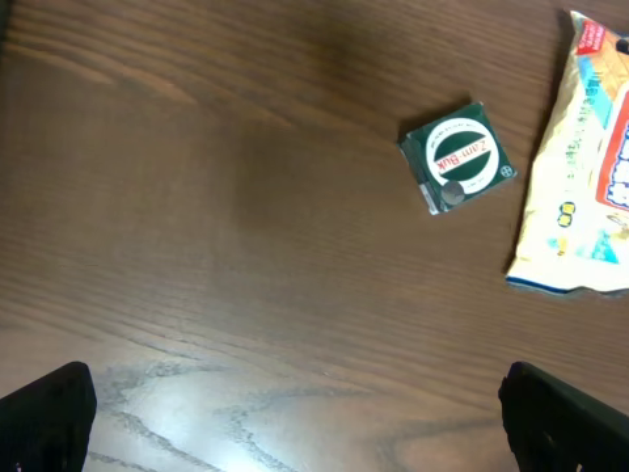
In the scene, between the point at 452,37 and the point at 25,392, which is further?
the point at 452,37

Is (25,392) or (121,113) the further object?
(121,113)

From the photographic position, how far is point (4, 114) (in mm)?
287

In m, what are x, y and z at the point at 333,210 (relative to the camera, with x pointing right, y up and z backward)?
(0.014, 0.019, -0.318)

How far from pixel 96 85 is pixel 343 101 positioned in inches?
7.15

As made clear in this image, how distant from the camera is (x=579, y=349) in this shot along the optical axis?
34.0 cm

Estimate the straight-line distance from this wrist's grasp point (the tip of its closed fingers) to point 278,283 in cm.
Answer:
21.4

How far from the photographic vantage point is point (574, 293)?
1.125ft

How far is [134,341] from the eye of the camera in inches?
11.41

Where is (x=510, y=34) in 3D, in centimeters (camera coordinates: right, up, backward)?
(15.9, 16.4, -35.1)

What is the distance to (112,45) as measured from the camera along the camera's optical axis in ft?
0.990

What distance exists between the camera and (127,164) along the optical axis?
0.976ft

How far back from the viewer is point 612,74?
0.991 ft

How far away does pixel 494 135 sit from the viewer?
0.314m

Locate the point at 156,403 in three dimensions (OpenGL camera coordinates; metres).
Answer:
(-0.110, -0.116, -0.289)

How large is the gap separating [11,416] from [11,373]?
265mm

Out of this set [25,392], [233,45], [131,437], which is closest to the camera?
[25,392]

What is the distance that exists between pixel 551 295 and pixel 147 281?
0.306 m

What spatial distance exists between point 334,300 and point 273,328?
0.049m

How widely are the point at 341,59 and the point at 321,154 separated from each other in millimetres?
76

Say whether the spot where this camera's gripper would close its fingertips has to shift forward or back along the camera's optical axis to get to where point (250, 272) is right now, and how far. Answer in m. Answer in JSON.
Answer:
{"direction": "forward", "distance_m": 0.211}

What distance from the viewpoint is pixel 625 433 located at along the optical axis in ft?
0.215

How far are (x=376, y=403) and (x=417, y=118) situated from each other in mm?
217

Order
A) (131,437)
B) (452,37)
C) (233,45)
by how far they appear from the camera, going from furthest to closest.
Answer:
(452,37) > (233,45) > (131,437)

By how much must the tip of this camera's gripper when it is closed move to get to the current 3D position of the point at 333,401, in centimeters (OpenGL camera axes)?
(1.9, -8.6, -21.3)

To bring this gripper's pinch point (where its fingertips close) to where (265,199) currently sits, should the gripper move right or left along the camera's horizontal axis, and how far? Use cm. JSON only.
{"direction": "left", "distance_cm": 3.1}
